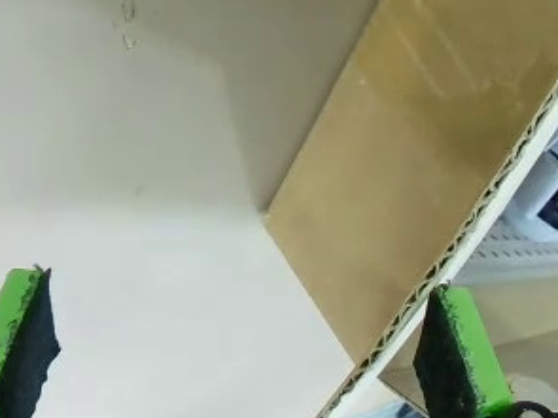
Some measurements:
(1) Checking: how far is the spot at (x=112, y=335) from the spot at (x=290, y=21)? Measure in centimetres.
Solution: 19.1 cm.
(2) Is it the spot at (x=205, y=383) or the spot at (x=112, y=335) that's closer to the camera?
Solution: The spot at (x=112, y=335).
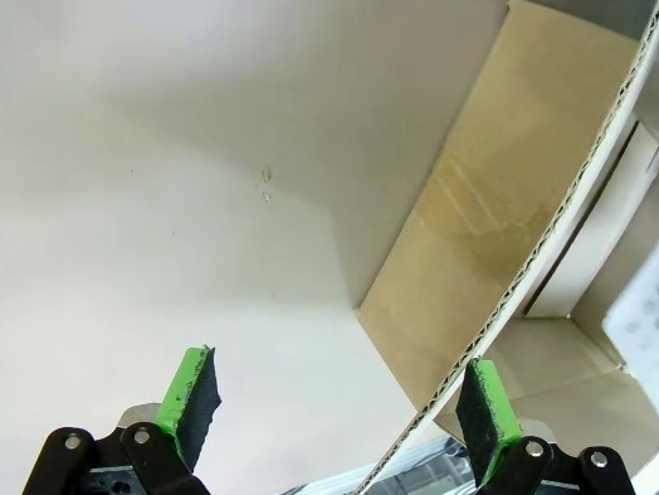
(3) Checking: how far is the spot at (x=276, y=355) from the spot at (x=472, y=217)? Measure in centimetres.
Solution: 17.5 cm.
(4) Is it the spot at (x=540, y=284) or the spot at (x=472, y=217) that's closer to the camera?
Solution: The spot at (x=472, y=217).
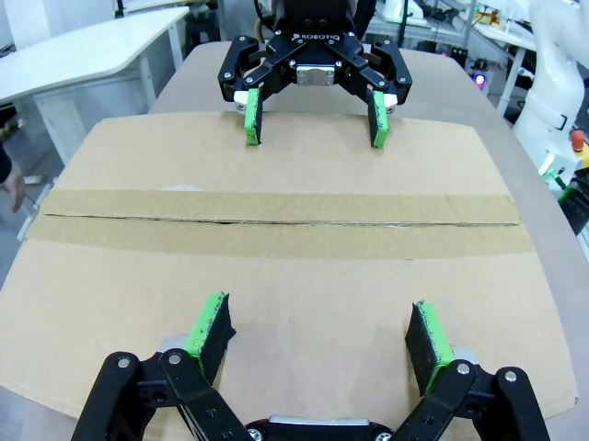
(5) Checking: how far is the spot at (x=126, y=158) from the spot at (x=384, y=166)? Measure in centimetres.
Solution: 18.8 cm.
